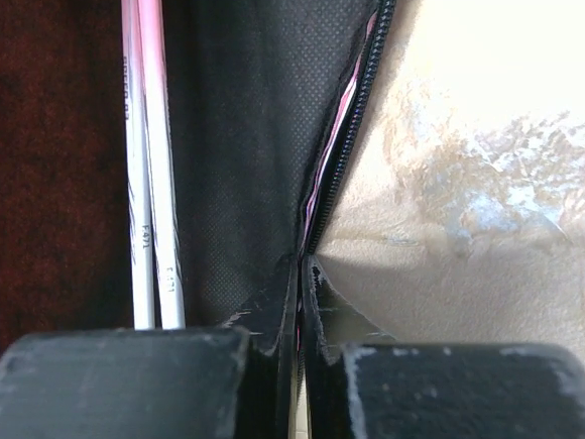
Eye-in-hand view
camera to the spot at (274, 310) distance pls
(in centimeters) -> Looks like 9.2 centimeters.
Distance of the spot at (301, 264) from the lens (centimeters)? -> Approximately 13.3 centimeters.
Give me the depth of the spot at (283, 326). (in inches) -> It's about 3.2 inches away.
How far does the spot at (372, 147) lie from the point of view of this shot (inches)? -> 4.9 inches.
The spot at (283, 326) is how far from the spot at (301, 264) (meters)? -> They're about 0.052 meters apart.
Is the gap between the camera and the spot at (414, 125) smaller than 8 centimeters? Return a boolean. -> False
